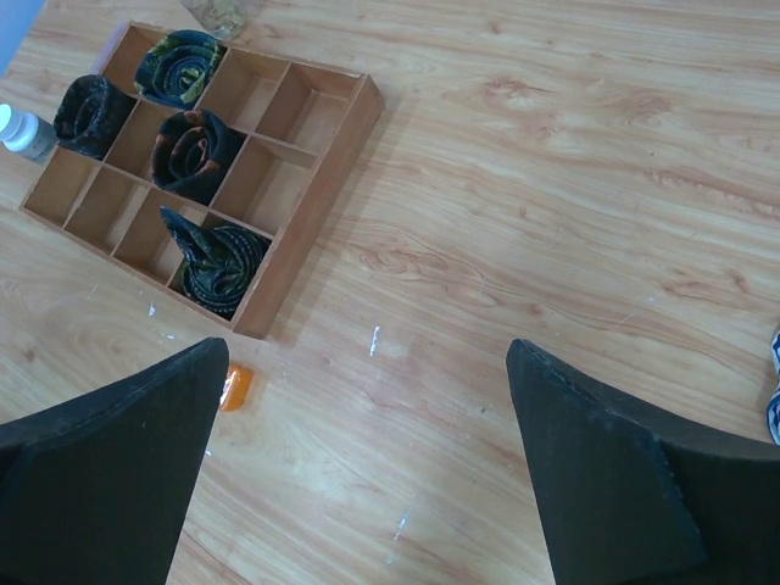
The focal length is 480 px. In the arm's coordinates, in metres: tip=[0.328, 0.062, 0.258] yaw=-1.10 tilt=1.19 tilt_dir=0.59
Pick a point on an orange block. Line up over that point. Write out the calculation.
Orange block: pixel (239, 377)
Spot straight below the gripper: (470, 403)
Error right in the image ≈ -0.201 m
Error up in the image ≈ 0.026 m
Image right, in the arm's axes = (cos(yaw), sin(yaw)) = (cos(-1.10), sin(-1.10)) = (0.454, -0.891)
Image up, in the arm's axes = (-sin(yaw), cos(yaw)) = (0.891, 0.454)
Move = error right * image right + error up * image up = -0.201 * (0.454, -0.891) + 0.026 * (0.891, 0.454) = (-0.068, 0.191) m
Goal = tip + move = (0.328, 0.062) + (-0.068, 0.191) = (0.260, 0.253) m
Length of the move = sqrt((-0.068)^2 + 0.191^2) = 0.203 m
Already lined up (within 0.02 m)? 0.203 >= 0.02, so no
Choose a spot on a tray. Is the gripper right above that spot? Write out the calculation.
Tray: pixel (305, 115)
Spot straight below the gripper: (470, 403)
Error right in the image ≈ -0.154 m
Error up in the image ≈ 0.296 m
Image right, in the arm's axes = (cos(yaw), sin(yaw)) = (cos(-1.10), sin(-1.10)) = (0.454, -0.891)
Image up, in the arm's axes = (-sin(yaw), cos(yaw)) = (0.891, 0.454)
Move = error right * image right + error up * image up = -0.154 * (0.454, -0.891) + 0.296 * (0.891, 0.454) = (0.194, 0.272) m
Goal = tip + move = (0.328, 0.062) + (0.194, 0.272) = (0.522, 0.334) m
Length of the move = sqrt(0.194^2 + 0.272^2) = 0.334 m
Lined up (within 0.02 m)? 0.334 >= 0.02, so no
